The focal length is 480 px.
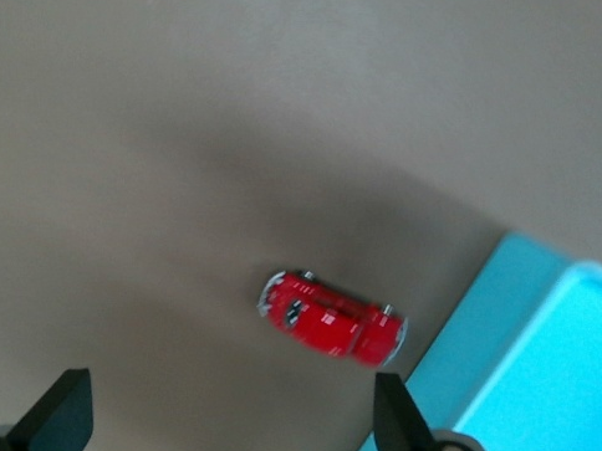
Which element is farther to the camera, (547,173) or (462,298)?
(462,298)

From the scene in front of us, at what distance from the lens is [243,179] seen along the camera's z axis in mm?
363

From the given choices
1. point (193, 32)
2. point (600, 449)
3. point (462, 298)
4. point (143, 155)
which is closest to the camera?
point (193, 32)

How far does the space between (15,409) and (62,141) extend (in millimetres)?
252

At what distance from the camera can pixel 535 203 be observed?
0.368m

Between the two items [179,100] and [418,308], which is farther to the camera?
[418,308]

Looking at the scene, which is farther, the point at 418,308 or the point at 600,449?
the point at 600,449

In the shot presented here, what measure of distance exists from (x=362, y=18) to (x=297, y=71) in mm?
57

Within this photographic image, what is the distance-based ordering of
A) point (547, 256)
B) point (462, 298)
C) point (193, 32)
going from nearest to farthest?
point (547, 256) → point (193, 32) → point (462, 298)

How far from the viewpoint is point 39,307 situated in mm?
392

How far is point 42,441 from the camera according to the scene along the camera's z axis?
0.377ft

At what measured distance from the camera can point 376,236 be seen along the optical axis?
0.376 m

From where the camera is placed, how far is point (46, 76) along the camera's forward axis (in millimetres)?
340

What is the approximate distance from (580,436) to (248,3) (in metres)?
0.439

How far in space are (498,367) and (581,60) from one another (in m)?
0.217

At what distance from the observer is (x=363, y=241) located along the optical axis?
0.377 meters

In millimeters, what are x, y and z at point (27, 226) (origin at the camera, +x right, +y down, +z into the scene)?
(-220, 1, 372)

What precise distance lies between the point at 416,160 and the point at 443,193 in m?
0.033

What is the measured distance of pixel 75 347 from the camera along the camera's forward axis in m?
0.402

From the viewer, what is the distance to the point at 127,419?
1.385 feet

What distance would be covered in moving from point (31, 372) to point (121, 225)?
0.164 m

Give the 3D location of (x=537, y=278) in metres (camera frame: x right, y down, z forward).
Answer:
(0.144, 0.032, 0.304)

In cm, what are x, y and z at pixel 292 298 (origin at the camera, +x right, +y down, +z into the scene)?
(-0.7, 5.4, 36.0)
